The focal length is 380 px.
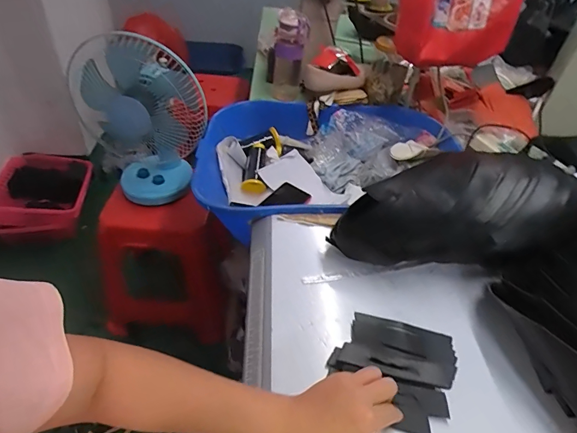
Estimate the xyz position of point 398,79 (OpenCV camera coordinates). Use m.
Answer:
(0.294, -0.367, 1.025)

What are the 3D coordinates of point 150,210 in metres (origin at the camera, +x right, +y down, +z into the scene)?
(-0.397, -0.018, 1.078)

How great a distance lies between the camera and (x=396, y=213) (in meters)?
0.54

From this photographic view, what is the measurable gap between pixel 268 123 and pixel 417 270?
0.57 metres

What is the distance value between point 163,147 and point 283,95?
38.1 centimetres

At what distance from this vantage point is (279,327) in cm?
52.7

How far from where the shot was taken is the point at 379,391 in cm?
40.2

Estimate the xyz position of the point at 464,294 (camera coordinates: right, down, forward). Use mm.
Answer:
(268, 119, 595)

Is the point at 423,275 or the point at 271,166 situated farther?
the point at 271,166

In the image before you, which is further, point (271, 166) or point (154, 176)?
point (154, 176)

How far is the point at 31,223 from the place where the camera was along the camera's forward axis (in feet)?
4.67

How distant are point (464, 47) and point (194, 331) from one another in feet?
3.58

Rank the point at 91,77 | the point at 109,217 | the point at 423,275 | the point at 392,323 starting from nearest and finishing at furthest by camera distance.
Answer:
1. the point at 392,323
2. the point at 423,275
3. the point at 91,77
4. the point at 109,217

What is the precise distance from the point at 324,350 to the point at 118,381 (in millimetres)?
253

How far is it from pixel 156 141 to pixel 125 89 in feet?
0.47

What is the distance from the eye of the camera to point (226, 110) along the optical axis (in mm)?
980

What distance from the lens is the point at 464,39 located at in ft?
2.79

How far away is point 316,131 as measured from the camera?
1039mm

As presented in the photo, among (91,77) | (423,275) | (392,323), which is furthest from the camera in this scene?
(91,77)

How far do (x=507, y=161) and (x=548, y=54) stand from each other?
1.23 m

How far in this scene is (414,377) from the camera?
472mm

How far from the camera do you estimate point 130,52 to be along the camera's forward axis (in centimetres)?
79.8

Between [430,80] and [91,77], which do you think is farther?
[430,80]
